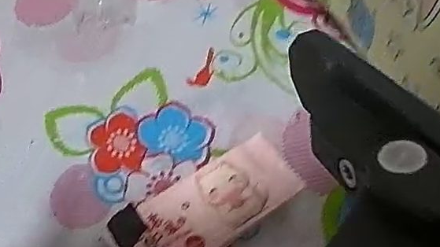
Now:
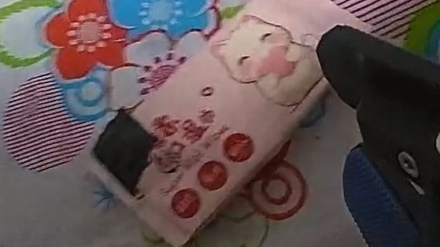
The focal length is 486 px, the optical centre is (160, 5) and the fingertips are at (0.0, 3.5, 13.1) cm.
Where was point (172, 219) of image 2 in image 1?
out of view
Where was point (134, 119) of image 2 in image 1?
[136, 211]
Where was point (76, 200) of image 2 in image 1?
out of view
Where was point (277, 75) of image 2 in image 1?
[232, 205]
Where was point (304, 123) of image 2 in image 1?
[241, 238]
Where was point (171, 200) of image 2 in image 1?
out of view
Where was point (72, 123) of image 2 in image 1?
[97, 202]
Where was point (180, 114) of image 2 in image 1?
[165, 215]
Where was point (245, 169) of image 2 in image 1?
out of view
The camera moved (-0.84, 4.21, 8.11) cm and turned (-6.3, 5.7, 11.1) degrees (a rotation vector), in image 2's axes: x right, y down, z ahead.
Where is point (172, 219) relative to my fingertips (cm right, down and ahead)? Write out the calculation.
In image 1: out of view, so can't triangulate
Depth ≈ 12.5 cm
Right of the camera ≈ 0.3 cm
Down from the camera ≈ 5.9 cm
From the fingertips = (right, down, depth) − fingertips = (0.3, 5.9, 12.5) − (0.0, 3.5, 13.1) = (0.3, 2.4, -0.6) cm
If I closed now, would that point be between the fingertips? no
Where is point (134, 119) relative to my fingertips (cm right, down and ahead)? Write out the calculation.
In image 1: (136, 211)
Lens distortion: too large to triangulate
Depth ≈ 14.4 cm
Right of the camera = (x − centre x) × depth ÷ focal length = (134 − 160) × 14.4 ÷ 486 = -0.8 cm
Down from the camera = (y − centre y) × depth ÷ focal length = (119 − 5) × 14.4 ÷ 486 = 3.4 cm
From the fingertips = (right, down, depth) − fingertips = (-0.8, 3.4, 14.4) − (0.0, 3.5, 13.1) = (-0.8, -0.1, 1.3) cm
If I closed now, would that point be between the fingertips? maybe
